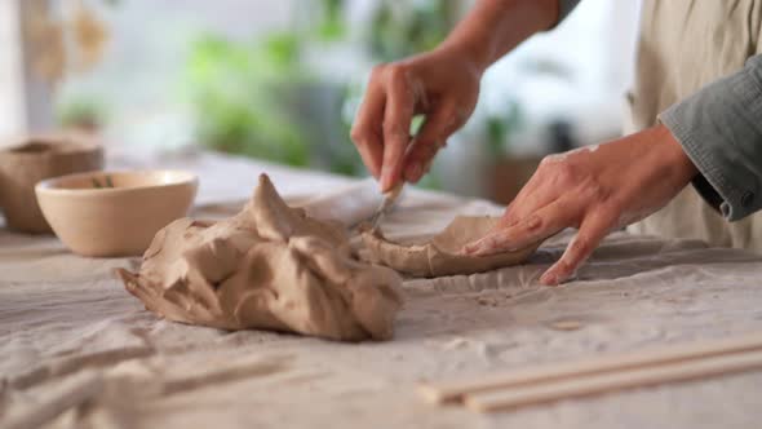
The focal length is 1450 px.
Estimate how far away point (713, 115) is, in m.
1.002
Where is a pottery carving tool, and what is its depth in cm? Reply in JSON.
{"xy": [386, 204], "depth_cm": 119.4}
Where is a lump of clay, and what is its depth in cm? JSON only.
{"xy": [265, 275], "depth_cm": 90.0}
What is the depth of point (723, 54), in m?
1.189
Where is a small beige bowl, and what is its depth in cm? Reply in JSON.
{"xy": [115, 208], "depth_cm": 109.7}
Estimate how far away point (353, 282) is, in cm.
87.8
